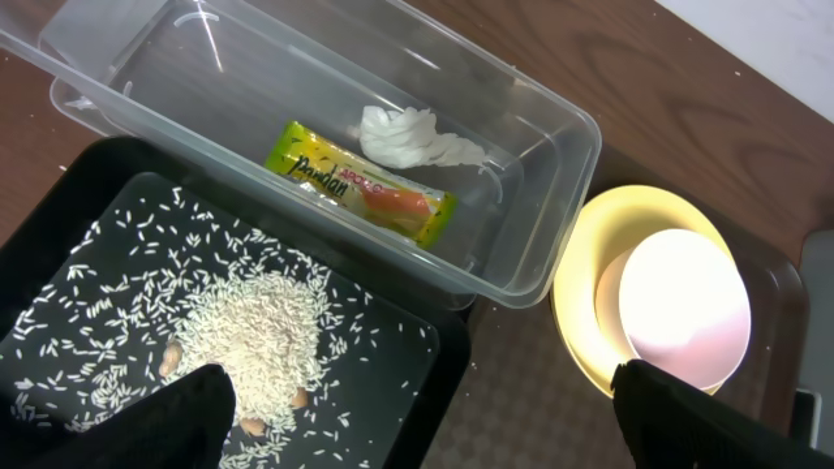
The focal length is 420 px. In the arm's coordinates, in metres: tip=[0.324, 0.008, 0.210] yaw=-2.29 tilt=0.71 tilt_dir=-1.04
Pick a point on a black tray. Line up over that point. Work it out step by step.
Black tray: pixel (123, 171)
Going straight down, the gripper lands at: (339, 344)
Gap right in the picture ≈ -0.148 m
Gap up in the picture ≈ 0.112 m
Picture right, in the arm's axes = (cos(yaw), sin(yaw)) = (cos(-2.29), sin(-2.29)) = (-0.659, -0.752)
Picture up, in the arm's axes = (-sin(yaw), cos(yaw)) = (0.752, -0.659)
Move = gap right × picture right + gap up × picture up = -0.148 × (-0.659, -0.752) + 0.112 × (0.752, -0.659) = (0.182, 0.037) m
Target = tip + move = (0.324, 0.008) + (0.182, 0.037) = (0.506, 0.045) m
Distance to move = √(0.182² + 0.037²) = 0.186 m
Lined up to begin with (within 0.02 m)? 0.186 ≥ 0.02, so no
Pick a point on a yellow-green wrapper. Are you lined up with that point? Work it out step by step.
Yellow-green wrapper: pixel (407, 207)
Going straight down, the gripper lands at: (339, 344)
Gap right in the picture ≈ 0.043 m
Gap up in the picture ≈ 0.098 m
Picture right, in the arm's axes = (cos(yaw), sin(yaw)) = (cos(-2.29), sin(-2.29)) = (-0.659, -0.752)
Picture up, in the arm's axes = (-sin(yaw), cos(yaw)) = (0.752, -0.659)
Move = gap right × picture right + gap up × picture up = 0.043 × (-0.659, -0.752) + 0.098 × (0.752, -0.659) = (0.045, -0.097) m
Target = tip + move = (0.324, 0.008) + (0.045, -0.097) = (0.369, -0.089) m
Distance to move = √(0.045² + (-0.097)²) = 0.107 m
Lined up (within 0.02 m)? 0.107 ≥ 0.02, so no
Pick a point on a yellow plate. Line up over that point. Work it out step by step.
Yellow plate: pixel (635, 210)
Going straight down, the gripper lands at: (339, 344)
Gap right in the picture ≈ 0.248 m
Gap up in the picture ≈ 0.113 m
Picture right, in the arm's axes = (cos(yaw), sin(yaw)) = (cos(-2.29), sin(-2.29)) = (-0.659, -0.752)
Picture up, in the arm's axes = (-sin(yaw), cos(yaw)) = (0.752, -0.659)
Move = gap right × picture right + gap up × picture up = 0.248 × (-0.659, -0.752) + 0.113 × (0.752, -0.659) = (-0.078, -0.261) m
Target = tip + move = (0.324, 0.008) + (-0.078, -0.261) = (0.246, -0.253) m
Distance to move = √((-0.078)² + (-0.261)²) = 0.272 m
Lined up to begin with (within 0.02 m)? 0.272 ≥ 0.02, so no
